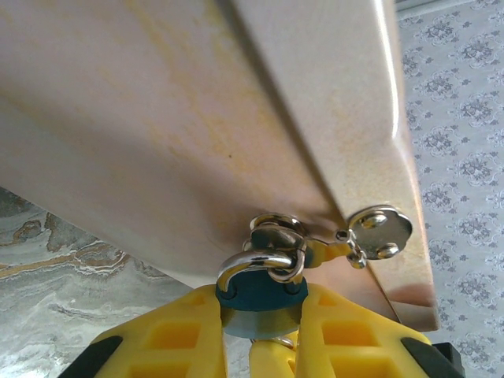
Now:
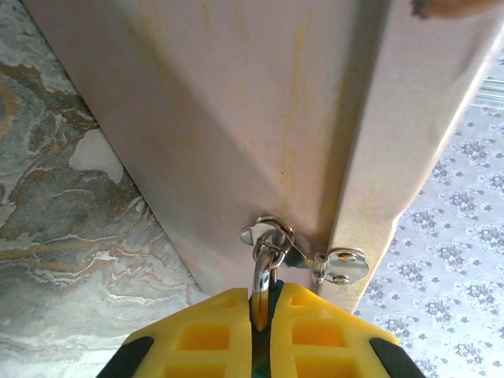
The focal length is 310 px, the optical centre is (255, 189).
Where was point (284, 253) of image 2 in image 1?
moved
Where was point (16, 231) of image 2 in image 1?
[57, 245]
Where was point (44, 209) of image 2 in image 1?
[71, 228]
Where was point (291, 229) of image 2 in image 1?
moved
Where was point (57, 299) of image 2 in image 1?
[104, 284]
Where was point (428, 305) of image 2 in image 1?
out of view
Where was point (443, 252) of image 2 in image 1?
out of view
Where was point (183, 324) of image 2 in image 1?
on the gripper
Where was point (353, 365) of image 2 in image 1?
on the gripper
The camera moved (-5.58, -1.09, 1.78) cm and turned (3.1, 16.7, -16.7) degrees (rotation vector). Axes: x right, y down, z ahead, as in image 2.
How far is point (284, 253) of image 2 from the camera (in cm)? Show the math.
In image 1: it moved, so can't triangulate
Depth by eye ≈ 8.3 cm
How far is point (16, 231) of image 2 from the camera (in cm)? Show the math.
In image 1: (57, 245)
Lens distortion: small
Without the rotation = (57, 245) rotated by (-3.1, -16.7, 16.7) degrees = (-121, 188)
Parallax in x = -121 - 16 = -137 px
Pixels from centre = -121 - 255 = -376 px
Depth = (focal length × move right - pixels from centre × move ahead) / parallax = (310 × (-5.58) - (-376) × 1.78) / (-137) = (-1729.8 - (-669.28)) / (-137) = -1060.52 / (-137) = 7.7 cm
